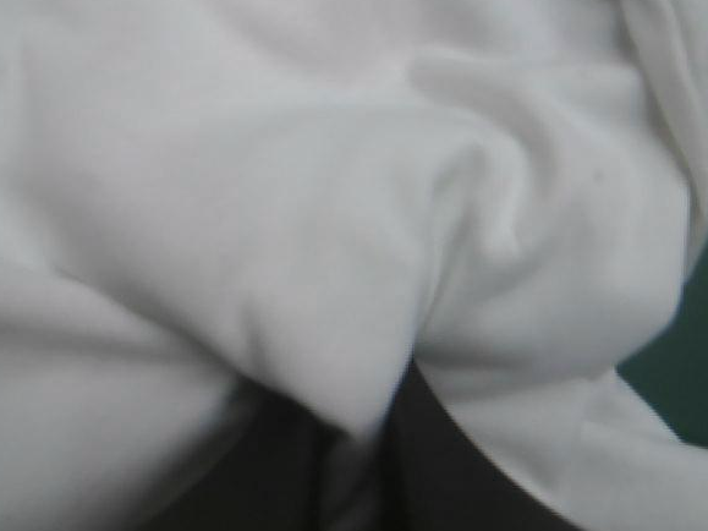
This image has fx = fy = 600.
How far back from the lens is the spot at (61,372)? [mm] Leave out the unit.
103
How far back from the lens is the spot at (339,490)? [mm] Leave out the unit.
106
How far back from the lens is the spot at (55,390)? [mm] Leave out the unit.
102
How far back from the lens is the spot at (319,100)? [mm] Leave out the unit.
119
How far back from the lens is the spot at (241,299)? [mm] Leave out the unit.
99
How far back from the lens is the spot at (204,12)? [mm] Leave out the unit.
115
